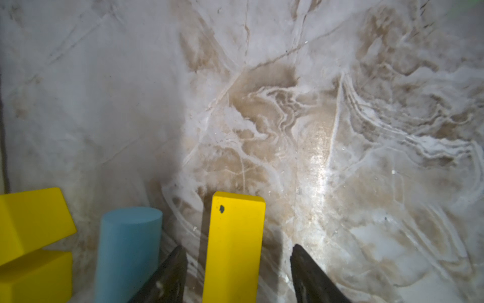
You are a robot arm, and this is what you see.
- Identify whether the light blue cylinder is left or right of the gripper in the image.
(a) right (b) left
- b
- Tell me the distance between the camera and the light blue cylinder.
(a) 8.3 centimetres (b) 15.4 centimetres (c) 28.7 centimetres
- a
